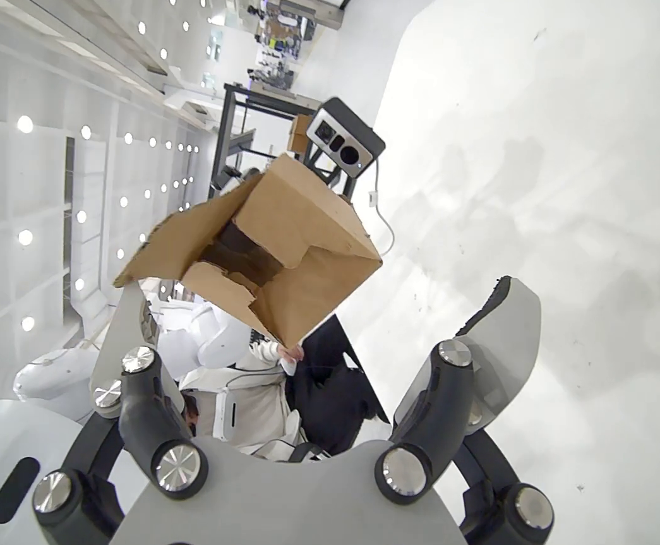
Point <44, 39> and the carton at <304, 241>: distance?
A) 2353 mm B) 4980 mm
B) 4980 mm
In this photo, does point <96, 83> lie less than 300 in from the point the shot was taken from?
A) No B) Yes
B) Yes
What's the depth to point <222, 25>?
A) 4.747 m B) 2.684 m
A) 4.747 m
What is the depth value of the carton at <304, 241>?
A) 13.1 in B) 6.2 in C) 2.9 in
B) 6.2 in
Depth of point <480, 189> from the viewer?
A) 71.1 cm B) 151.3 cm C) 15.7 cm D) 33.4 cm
D) 33.4 cm
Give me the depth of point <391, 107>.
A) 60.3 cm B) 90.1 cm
A) 60.3 cm
